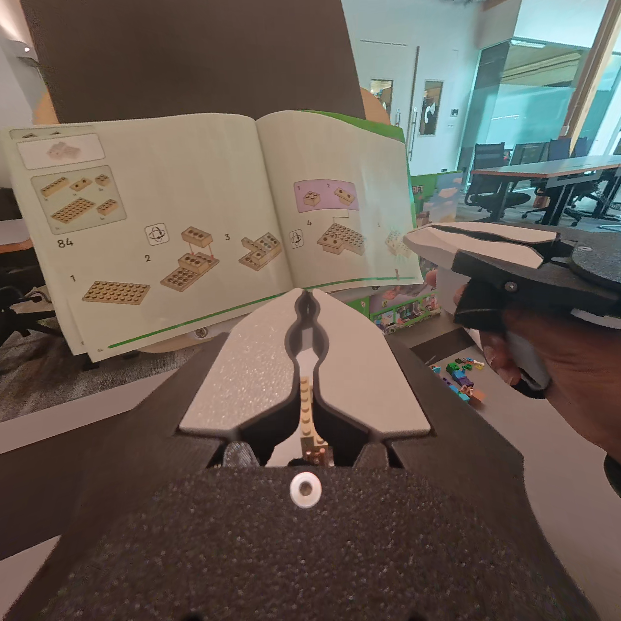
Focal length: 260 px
Query: what is distance of point [67, 360] to the camera
Answer in cm.
Result: Approximately 160.9 cm.
Query: Point [383, 180] vs point [69, 218]: how much deeper into the scene is the first? Answer in cm.
Result: Looks like 9.3 cm.
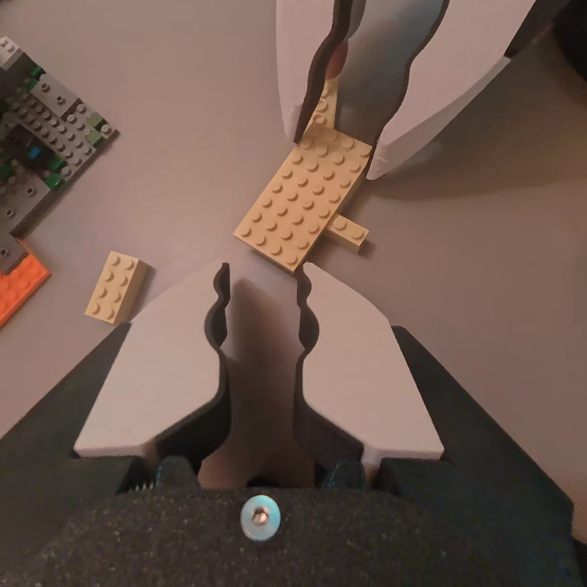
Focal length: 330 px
Query: what is distance of point [574, 371] to the camera
Answer in cm.
Result: Approximately 13.0 cm.
Query: Point [265, 221] vs point [381, 435]: how much deeper into the scene is the first? Answer in cm.
Result: Looks like 7.5 cm.
